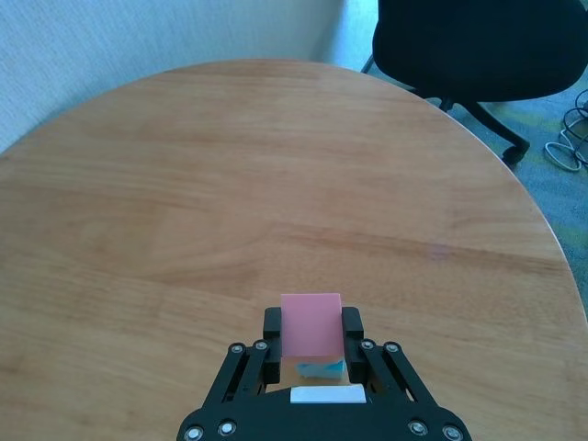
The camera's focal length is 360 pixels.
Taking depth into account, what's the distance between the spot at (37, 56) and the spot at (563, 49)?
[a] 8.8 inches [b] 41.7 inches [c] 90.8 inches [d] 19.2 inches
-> b
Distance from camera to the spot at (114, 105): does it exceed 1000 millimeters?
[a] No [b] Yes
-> a
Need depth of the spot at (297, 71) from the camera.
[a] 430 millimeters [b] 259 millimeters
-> a
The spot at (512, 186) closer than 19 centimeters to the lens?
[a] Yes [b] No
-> b
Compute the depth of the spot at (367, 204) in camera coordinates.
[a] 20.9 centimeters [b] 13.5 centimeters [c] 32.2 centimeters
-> c
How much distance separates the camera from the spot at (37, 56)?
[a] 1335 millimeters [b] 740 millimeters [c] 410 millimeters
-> c
